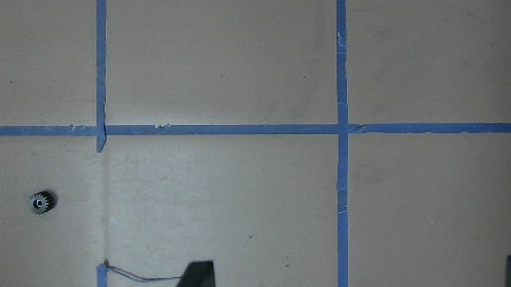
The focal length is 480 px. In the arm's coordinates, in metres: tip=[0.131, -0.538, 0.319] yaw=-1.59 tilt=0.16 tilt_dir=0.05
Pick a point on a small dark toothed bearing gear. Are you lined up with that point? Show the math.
Small dark toothed bearing gear: at (43, 200)
Where the gripper would land: (339, 169)
Error right in the picture ≈ -0.300 m
Error up in the picture ≈ -0.025 m
Picture right, in the arm's axes = (cos(yaw), sin(yaw)) = (cos(-1.59), sin(-1.59)) = (-0.019, -1.000)
Picture up, in the arm's axes = (-sin(yaw), cos(yaw)) = (1.000, -0.019)
Move = error right × picture right + error up × picture up = -0.300 × (-0.019, -1.000) + (-0.025) × (1.000, -0.019) = (-0.019, 0.300) m
Target = tip + move = (0.131, -0.538) + (-0.019, 0.300) = (0.112, -0.238) m
Distance to move = √((-0.019)² + 0.300²) = 0.301 m
Lined up (within 0.02 m)? 0.301 ≥ 0.02, so no
